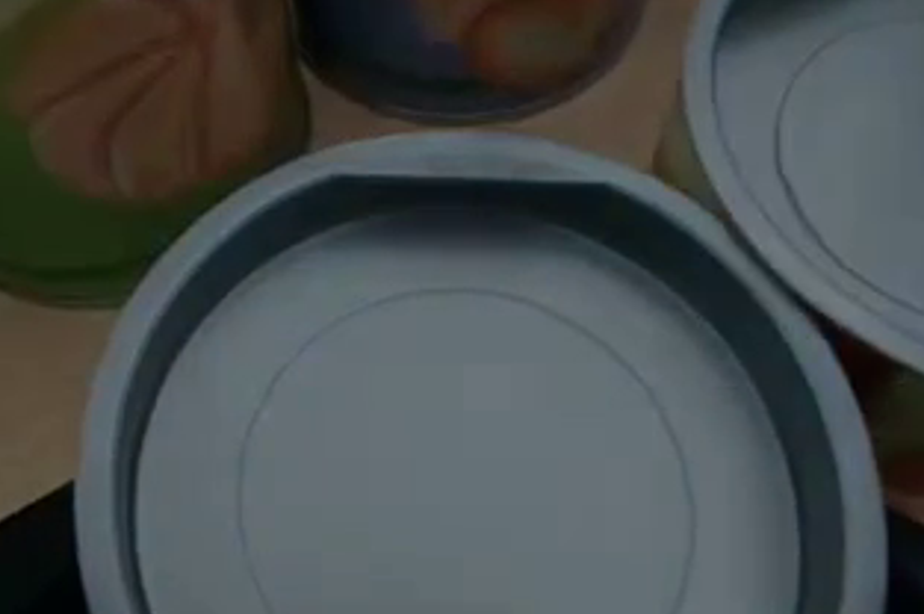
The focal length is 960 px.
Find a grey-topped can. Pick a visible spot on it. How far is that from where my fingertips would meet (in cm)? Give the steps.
Where the fingertips would meet: pixel (464, 504), depth ~ 11.0 cm
Grey-topped can: pixel (482, 538), depth ~ 7.8 cm
Ahead = object depth - fingertip depth = 7.8 - 11.0 = -3.2 cm
Right of the fingertips ~ -0.1 cm
Down from the fingertips ~ -0.3 cm
Straight-line distance = sqrt(ahead**2 + right**2 + down**2) = sqrt((-3.2)**2 + (-0.1)**2 + (-0.3)**2) = 3.2 cm
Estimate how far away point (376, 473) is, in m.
0.08
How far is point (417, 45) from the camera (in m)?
0.14
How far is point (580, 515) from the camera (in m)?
0.08
